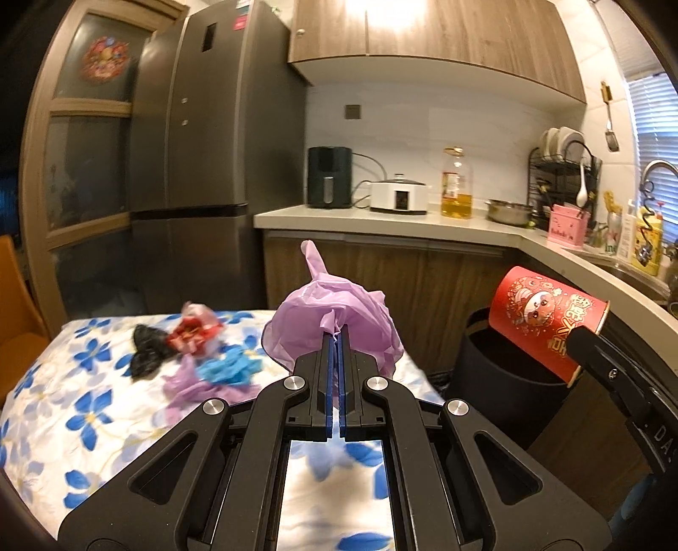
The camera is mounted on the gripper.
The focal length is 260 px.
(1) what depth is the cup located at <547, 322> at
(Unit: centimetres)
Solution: About 11.6 cm.
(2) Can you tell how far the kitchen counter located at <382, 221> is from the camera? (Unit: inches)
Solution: I'd say 33.3 in.
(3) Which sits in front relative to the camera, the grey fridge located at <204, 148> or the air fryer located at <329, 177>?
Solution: Looks like the grey fridge.
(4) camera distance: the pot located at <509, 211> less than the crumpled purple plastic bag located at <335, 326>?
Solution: no
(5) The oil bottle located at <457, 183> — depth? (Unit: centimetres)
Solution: Roughly 104.6 cm from the viewpoint.
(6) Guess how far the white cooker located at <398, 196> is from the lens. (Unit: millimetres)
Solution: Close to 1031 mm.
